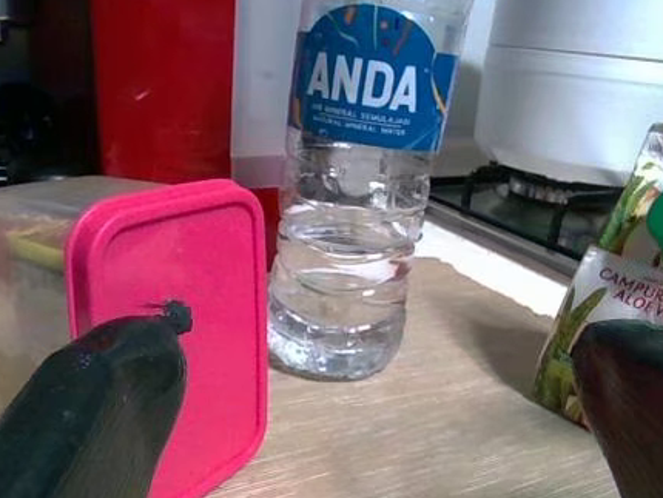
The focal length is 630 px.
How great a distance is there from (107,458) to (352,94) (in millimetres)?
166

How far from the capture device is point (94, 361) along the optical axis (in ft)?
0.244

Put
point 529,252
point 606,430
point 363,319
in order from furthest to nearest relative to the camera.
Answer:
point 529,252, point 363,319, point 606,430

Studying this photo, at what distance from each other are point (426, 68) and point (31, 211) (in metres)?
0.130

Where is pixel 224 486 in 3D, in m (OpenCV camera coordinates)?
(-0.033, 0.074, 0.190)

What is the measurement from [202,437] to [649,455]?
129 mm

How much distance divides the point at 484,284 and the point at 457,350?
0.351 feet

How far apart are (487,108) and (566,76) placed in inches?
2.53

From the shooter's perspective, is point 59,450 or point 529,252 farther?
point 529,252

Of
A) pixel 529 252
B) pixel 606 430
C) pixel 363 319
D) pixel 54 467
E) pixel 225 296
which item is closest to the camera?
pixel 54 467

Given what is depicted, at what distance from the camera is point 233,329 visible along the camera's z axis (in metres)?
0.182

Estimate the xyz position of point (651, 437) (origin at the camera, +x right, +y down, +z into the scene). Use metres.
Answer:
(0.041, 0.024, 0.078)

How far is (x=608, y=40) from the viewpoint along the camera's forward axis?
0.434 m

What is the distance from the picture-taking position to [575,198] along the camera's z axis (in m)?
0.480

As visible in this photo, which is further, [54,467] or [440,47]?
[440,47]

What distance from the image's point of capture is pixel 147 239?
0.497 ft

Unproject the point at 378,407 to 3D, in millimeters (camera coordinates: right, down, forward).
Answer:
(19, 62, 239)

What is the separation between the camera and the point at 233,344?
0.183 meters

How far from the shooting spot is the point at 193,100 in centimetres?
29.3

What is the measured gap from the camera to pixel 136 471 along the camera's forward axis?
0.261 ft

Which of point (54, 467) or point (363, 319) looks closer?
point (54, 467)

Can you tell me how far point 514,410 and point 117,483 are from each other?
203 mm

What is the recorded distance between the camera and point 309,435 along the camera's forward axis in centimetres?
21.8
